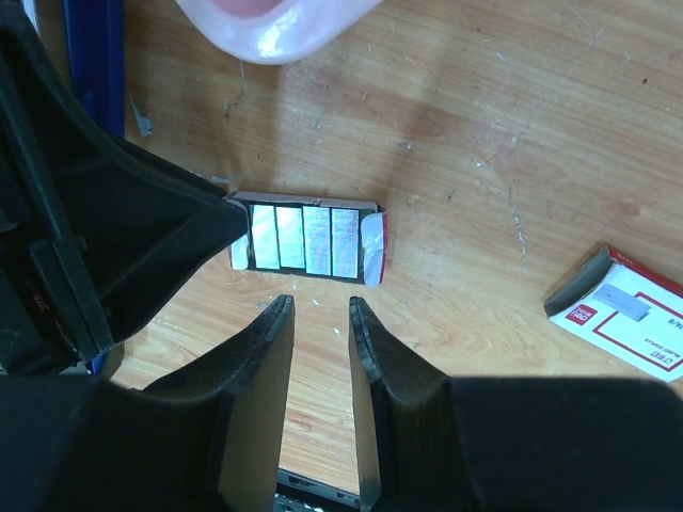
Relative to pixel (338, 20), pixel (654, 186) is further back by 8.4 centimetres.
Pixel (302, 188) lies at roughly 19.0 centimetres from the camera.
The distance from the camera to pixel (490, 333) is 21.2 centimetres.
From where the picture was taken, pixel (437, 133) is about 16.7 centimetres away.
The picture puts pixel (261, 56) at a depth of 8.3 centimetres.
